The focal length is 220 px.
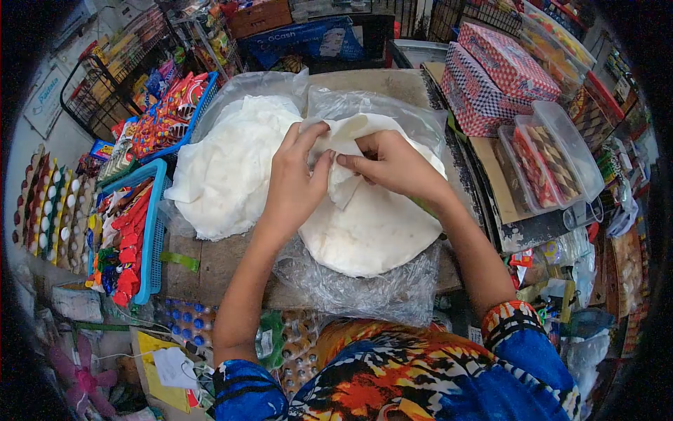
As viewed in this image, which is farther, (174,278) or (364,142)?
(174,278)

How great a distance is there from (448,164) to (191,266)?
50.0cm

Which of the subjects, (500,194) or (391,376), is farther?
(500,194)

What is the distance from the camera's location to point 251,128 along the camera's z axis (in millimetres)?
362

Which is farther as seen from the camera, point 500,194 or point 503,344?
point 500,194

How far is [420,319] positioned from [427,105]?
0.411m

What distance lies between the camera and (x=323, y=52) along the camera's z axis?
1451 mm

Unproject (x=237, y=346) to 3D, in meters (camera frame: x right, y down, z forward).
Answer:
(-0.143, 0.193, 0.246)

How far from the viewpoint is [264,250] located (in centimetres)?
22.7

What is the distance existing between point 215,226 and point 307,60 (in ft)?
5.889

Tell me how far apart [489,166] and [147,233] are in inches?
25.13

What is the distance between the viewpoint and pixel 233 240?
32.7cm

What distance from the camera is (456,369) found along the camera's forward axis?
149 millimetres

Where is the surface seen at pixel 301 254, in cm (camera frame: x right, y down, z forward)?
(-4.9, 5.8, 30.0)

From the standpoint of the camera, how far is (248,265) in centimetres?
23.1

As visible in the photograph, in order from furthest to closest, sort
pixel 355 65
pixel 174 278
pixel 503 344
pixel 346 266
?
pixel 355 65, pixel 174 278, pixel 346 266, pixel 503 344

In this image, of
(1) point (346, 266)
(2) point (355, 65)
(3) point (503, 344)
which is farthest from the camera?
(2) point (355, 65)

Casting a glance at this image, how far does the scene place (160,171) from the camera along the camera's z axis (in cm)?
32.0

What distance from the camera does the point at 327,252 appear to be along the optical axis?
29.2 cm

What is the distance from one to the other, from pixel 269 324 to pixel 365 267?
0.416m

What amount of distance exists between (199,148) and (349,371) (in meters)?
0.434

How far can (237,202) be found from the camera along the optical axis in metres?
0.310

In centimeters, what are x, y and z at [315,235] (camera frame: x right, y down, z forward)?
(-2.8, 3.0, 30.1)
